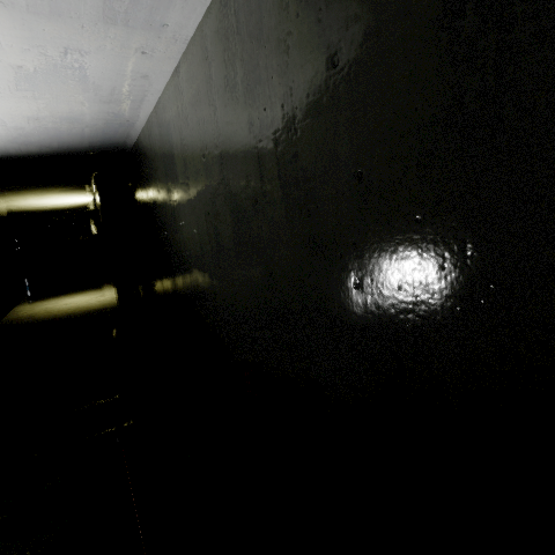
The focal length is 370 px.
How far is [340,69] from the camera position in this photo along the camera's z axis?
1559 mm

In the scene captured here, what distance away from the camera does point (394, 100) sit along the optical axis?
1340 mm

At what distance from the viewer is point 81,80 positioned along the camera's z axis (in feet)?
11.9

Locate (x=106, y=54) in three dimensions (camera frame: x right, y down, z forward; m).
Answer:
(-1.46, -1.92, 3.18)

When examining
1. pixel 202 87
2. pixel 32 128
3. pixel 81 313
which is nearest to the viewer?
pixel 202 87

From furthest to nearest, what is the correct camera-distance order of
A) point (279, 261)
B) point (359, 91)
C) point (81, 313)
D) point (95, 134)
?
1. point (81, 313)
2. point (95, 134)
3. point (279, 261)
4. point (359, 91)

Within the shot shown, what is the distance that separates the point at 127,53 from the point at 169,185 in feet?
5.10

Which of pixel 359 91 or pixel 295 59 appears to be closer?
pixel 359 91

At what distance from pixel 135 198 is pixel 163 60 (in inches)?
157

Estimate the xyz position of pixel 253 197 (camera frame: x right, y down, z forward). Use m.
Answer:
(-0.16, -0.56, 2.51)

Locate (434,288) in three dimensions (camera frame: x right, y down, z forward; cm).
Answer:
(57, 3, 133)

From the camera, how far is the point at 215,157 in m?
3.01

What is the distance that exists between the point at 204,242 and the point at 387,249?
2.50 metres

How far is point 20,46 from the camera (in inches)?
114

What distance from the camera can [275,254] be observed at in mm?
2375

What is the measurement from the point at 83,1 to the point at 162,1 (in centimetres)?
50

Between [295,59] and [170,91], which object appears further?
[170,91]

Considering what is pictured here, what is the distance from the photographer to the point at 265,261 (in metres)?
2.53

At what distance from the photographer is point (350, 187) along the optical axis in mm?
1631

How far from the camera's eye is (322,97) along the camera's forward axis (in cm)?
170

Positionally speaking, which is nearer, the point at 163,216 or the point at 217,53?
the point at 217,53

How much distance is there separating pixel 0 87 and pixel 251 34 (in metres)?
2.89

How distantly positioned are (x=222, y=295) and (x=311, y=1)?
7.83 ft
